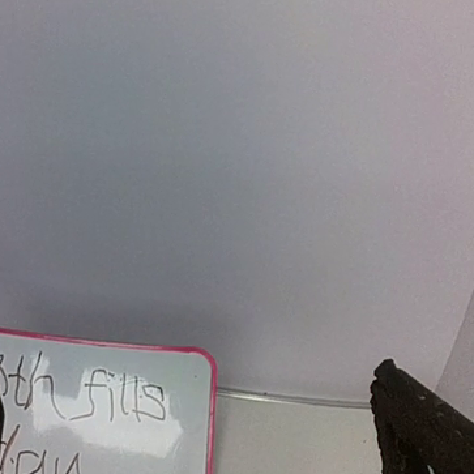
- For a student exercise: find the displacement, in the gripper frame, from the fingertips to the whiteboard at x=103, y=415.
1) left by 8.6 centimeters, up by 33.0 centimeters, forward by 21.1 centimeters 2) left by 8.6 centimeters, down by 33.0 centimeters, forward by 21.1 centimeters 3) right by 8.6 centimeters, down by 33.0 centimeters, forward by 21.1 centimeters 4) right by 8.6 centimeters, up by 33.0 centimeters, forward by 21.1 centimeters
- 2
